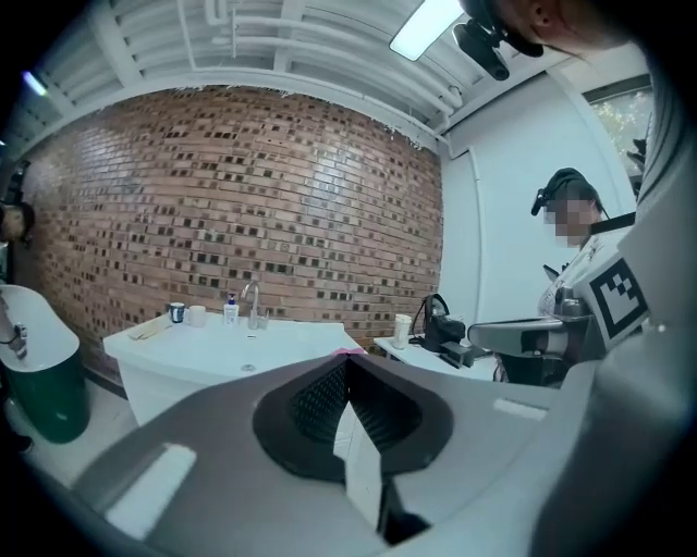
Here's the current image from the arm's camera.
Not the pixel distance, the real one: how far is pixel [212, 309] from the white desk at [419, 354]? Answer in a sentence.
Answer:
From pixel [212, 309] to the white desk at [419, 354] it is 115.8 cm.
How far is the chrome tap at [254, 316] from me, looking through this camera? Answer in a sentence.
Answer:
Measured from the camera, the chrome tap at [254, 316] is 75.7 cm away.
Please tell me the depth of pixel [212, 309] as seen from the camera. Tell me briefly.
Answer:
The image puts pixel [212, 309] at a depth of 73.6 cm.
